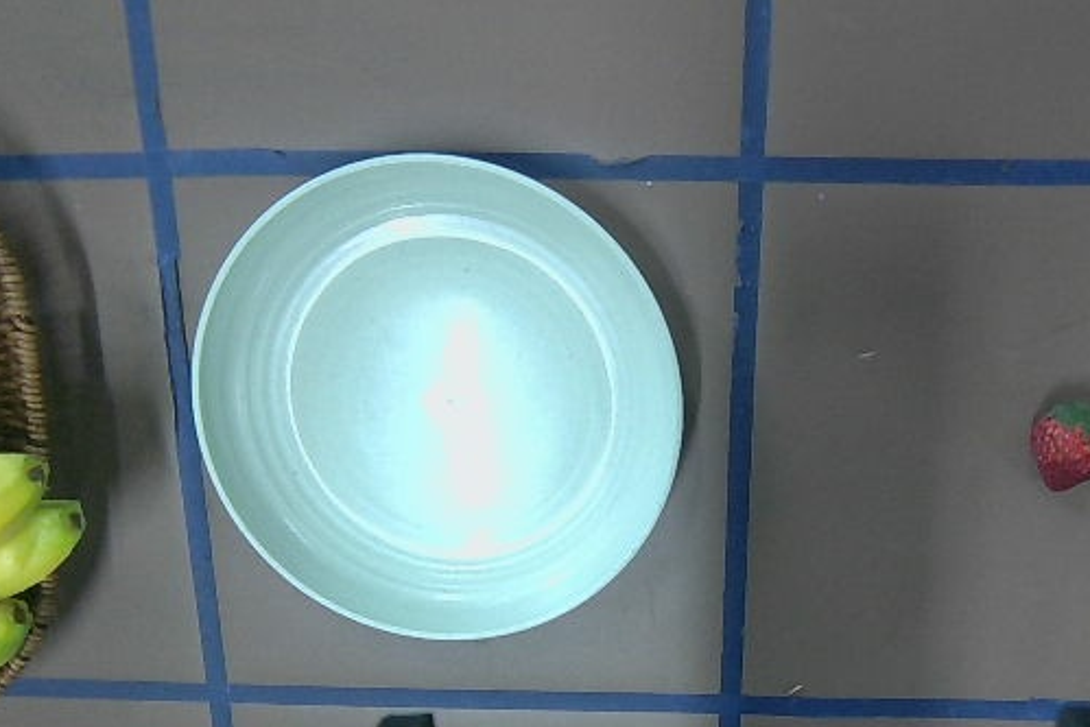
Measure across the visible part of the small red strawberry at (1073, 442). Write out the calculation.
Actual span ≈ 3.3 cm
Edges: (1058, 404), (1088, 479)
Span in pixels = √((1088 - 1058)² + (479 - 404)²) = 81 px
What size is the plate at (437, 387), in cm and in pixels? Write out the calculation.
Actual span ≈ 19.6 cm
Edges: (193, 397), (680, 397)
Span in pixels = 680 - 193 = 487 px
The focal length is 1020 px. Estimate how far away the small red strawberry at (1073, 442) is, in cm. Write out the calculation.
Distance = focal length · actual span / span in pixels = 1020 · 3.3 / 81 = 41.6 cm
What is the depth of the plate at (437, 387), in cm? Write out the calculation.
Distance = focal length · actual span / span in pixels = 1020 · 19.6 / 487 = 41.1 cm
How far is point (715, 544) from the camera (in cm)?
45.1
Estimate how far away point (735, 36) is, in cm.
39.0
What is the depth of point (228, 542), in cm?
45.5
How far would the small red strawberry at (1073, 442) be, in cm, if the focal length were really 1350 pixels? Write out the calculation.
Distance = focal length · actual span / span in pixels = 1350 · 3.3 / 81 = 55.0 cm
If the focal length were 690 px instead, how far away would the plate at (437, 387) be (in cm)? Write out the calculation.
Distance = focal length · actual span / span in pixels = 690 · 19.6 / 487 = 27.8 cm
